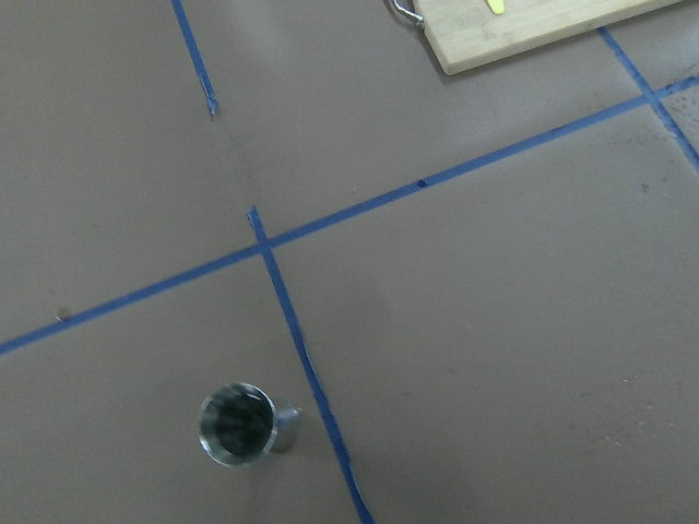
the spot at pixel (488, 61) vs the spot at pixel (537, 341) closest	The spot at pixel (537, 341)
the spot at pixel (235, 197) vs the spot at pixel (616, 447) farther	The spot at pixel (235, 197)
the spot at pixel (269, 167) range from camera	49.2cm
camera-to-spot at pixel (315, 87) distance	51.7cm
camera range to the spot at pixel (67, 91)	53.2cm
